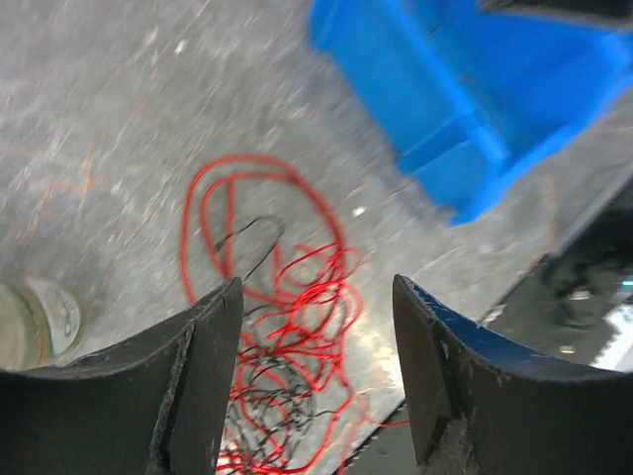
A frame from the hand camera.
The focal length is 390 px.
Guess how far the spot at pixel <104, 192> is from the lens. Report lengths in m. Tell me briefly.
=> Estimated at 0.292 metres.
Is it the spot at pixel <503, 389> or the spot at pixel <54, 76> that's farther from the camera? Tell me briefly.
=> The spot at pixel <54, 76> is deeper.
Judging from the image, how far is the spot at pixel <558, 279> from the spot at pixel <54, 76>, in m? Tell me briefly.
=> My estimate is 0.472 metres.
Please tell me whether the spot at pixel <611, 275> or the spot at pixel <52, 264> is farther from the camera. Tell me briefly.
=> The spot at pixel <611, 275> is further away.
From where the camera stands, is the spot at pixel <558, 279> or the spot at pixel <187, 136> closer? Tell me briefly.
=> The spot at pixel <187, 136> is closest.
